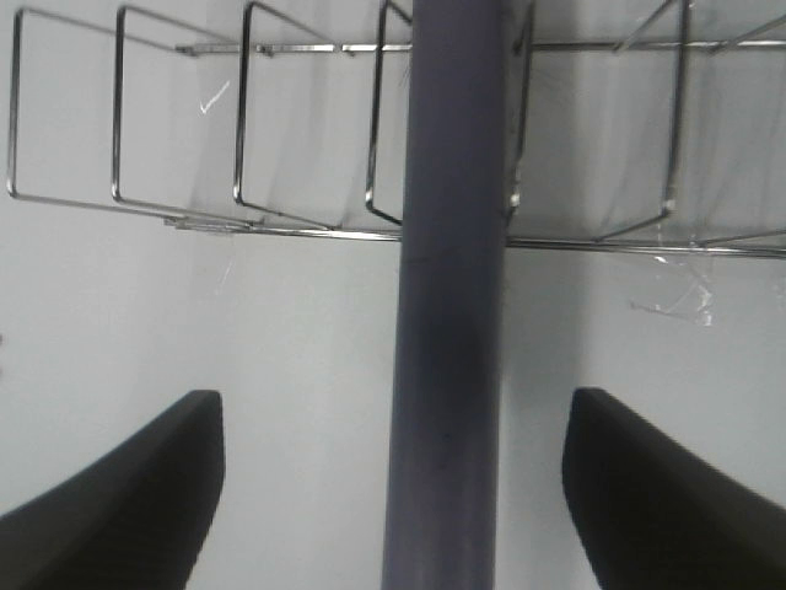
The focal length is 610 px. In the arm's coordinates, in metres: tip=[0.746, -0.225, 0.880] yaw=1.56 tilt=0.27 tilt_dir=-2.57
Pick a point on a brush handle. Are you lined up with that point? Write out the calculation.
Brush handle: at (452, 307)
Where the gripper would land: (415, 367)
Error right in the image ≈ 0.010 m
Error up in the image ≈ 0.016 m
Image right, in the arm's axes = (cos(yaw), sin(yaw)) = (cos(1.56), sin(1.56)) = (0.011, 1.000)
Image up, in the arm's axes = (-sin(yaw), cos(yaw)) = (-1.000, 0.011)
Move = error right * image right + error up * image up = 0.010 * (0.011, 1.000) + 0.016 * (-1.000, 0.011) = (-0.016, 0.010) m
New position = tip + move = (0.746, -0.225) + (-0.016, 0.010) = (0.730, -0.215) m
Length of the move = sqrt((-0.016)^2 + 0.010^2) = 0.019 m
Lined up (within 0.02 m)? 0.019 < 0.02, so yes
